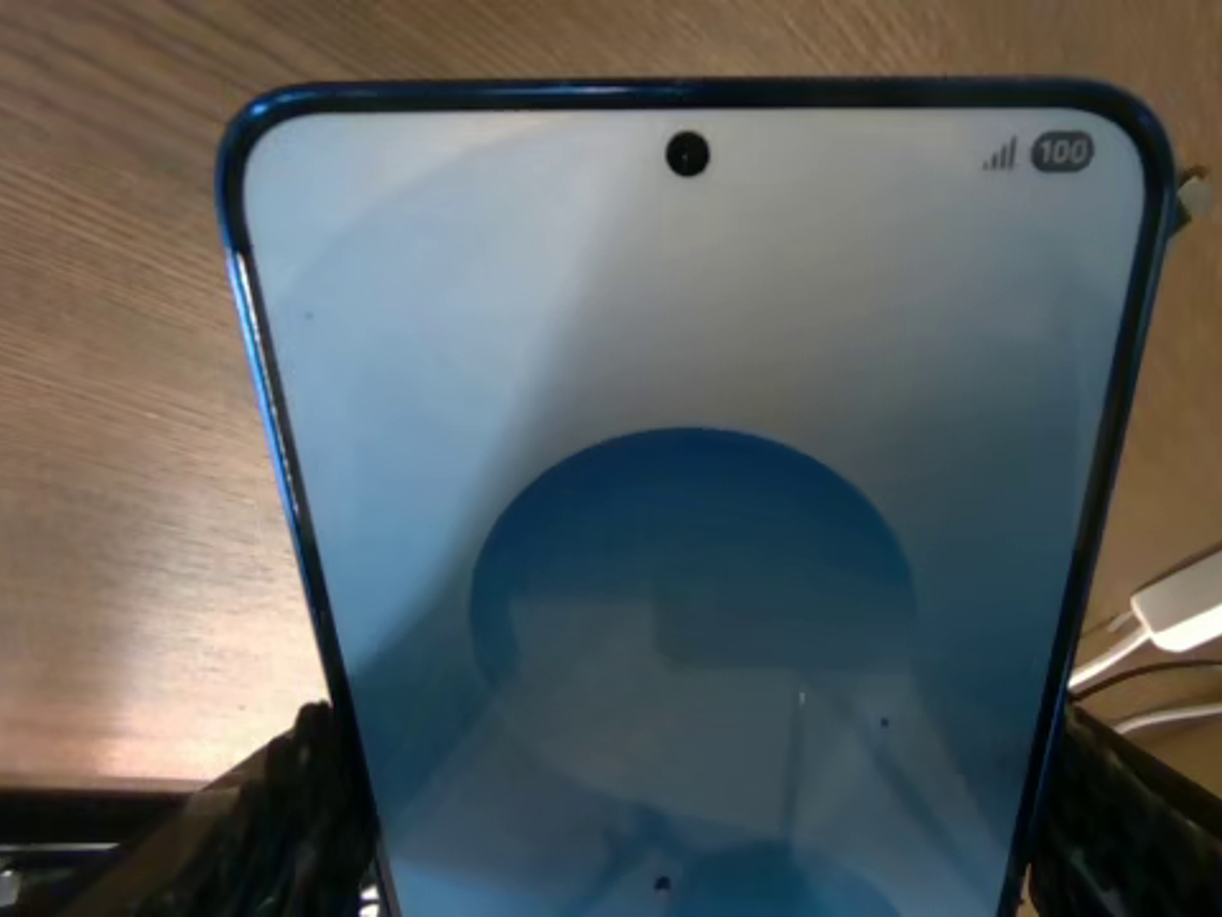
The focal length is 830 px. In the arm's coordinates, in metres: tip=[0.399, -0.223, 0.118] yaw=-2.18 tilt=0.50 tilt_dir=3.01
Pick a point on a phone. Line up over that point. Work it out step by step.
Phone: at (693, 334)
Going straight down, the gripper lands at: (696, 752)
Gap right in the image ≈ 0.004 m
Gap up in the image ≈ 0.048 m
Image right, in the arm's axes = (cos(yaw), sin(yaw)) = (cos(-2.18), sin(-2.18)) = (-0.572, -0.820)
Image up, in the arm's axes = (-sin(yaw), cos(yaw)) = (0.820, -0.572)
Move = gap right × image right + gap up × image up = 0.004 × (-0.572, -0.820) + 0.048 × (0.820, -0.572) = (0.037, -0.031) m
Goal = tip + move = (0.399, -0.223) + (0.037, -0.031) = (0.436, -0.254) m
Distance to move = √(0.037² + (-0.031)²) = 0.048 m
Lined up already (within 0.02 m)? 0.048 ≥ 0.02, so no
